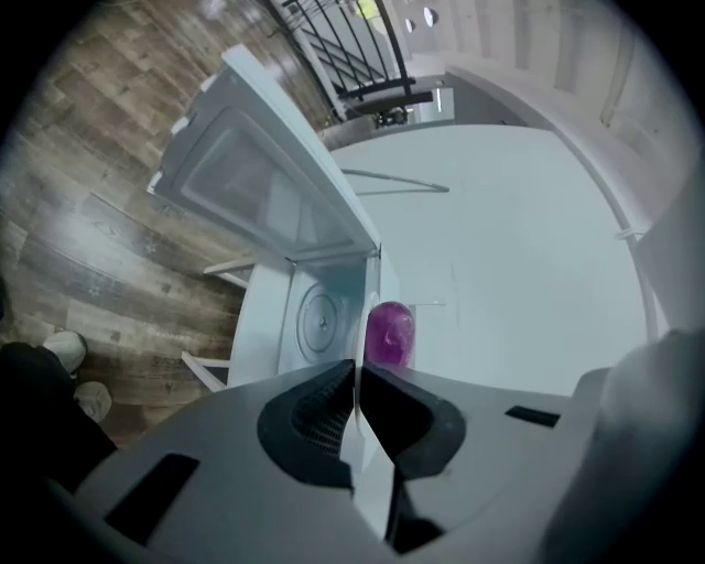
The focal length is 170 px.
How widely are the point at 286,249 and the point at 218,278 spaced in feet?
1.530

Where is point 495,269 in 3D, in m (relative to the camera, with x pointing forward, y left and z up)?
(0.528, -0.545, 0.047)

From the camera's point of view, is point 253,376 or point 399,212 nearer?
point 253,376

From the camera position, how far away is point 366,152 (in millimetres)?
1034

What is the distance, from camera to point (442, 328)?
535 millimetres

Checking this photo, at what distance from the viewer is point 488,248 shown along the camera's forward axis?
22.04 inches

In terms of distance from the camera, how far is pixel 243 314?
300 millimetres

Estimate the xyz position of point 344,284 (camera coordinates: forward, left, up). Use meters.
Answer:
(0.539, 0.031, -0.011)

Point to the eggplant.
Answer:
[388,335]

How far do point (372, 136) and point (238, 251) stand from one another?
4.614 m

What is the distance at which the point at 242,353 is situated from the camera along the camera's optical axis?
0.284 meters

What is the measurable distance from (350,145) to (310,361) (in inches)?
59.93

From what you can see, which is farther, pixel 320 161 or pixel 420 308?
pixel 420 308

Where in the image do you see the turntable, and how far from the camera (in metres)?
(318, 322), 0.465 metres

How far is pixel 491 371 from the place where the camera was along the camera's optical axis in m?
0.428

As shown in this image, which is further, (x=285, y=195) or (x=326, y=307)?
(x=326, y=307)

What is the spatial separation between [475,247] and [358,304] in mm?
528

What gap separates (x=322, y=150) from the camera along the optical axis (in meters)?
0.144

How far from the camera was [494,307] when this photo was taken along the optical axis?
492mm
